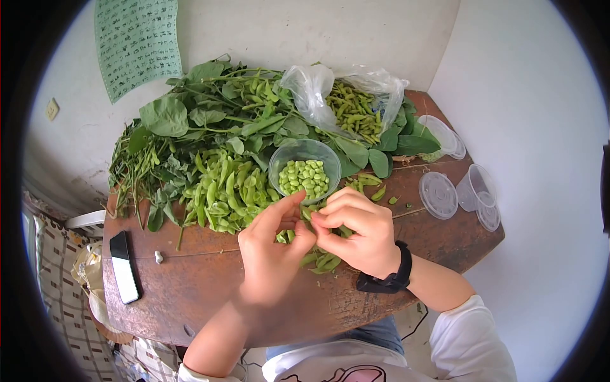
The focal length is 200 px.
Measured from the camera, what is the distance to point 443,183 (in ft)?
1.33

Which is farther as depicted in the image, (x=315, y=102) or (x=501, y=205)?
(x=501, y=205)

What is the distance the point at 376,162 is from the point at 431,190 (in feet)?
0.49

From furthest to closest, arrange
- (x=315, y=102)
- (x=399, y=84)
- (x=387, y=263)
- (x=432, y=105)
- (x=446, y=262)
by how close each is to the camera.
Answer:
(x=432, y=105) > (x=399, y=84) > (x=446, y=262) > (x=315, y=102) > (x=387, y=263)

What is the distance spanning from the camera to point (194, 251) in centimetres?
28.8

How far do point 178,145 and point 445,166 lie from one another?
2.148ft

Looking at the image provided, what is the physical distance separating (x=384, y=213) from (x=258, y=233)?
137 mm

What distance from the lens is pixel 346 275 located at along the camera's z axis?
0.31m

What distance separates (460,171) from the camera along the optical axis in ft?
1.43

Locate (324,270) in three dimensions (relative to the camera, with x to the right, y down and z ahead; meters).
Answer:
(0.010, 0.131, 0.299)

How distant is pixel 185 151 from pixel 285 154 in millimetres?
215

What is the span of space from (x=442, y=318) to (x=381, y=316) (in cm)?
11.5

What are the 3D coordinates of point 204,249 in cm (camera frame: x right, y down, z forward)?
(-20.3, 10.6, 29.2)

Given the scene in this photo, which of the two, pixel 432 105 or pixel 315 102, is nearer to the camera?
pixel 315 102

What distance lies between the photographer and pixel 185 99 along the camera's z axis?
0.876 ft

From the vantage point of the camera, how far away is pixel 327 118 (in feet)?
1.08

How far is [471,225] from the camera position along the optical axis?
1.222ft

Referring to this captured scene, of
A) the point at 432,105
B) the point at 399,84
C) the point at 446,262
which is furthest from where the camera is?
the point at 432,105

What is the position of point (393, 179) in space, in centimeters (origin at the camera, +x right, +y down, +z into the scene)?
(16.0, -2.2, 39.8)

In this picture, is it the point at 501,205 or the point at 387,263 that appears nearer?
the point at 387,263

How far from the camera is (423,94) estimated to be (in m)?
0.59

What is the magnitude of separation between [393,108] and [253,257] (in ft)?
1.38

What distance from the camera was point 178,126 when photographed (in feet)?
0.87
